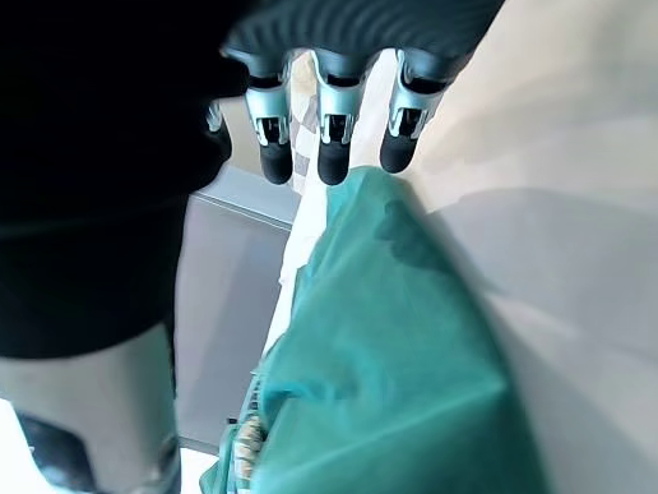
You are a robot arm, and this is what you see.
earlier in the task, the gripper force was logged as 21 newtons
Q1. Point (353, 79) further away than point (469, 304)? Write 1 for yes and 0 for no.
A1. 0

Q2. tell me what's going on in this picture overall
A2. a robot hand with black-tipped, silvery fingers is reaching in from the top and left of the frame. below the fingertips is a piece of green fabric lying against a pale surface that has soft shadows on it. a flat grey panel shows in the background on the left.

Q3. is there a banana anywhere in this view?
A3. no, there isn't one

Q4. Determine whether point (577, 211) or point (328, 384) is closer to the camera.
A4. point (577, 211)

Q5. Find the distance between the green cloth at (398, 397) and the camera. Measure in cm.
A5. 13.0

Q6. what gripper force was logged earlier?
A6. 21 newtons

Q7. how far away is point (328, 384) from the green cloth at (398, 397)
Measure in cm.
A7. 3.3

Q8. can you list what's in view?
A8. robot fingers, green fabric, a pale surface, a grey panel

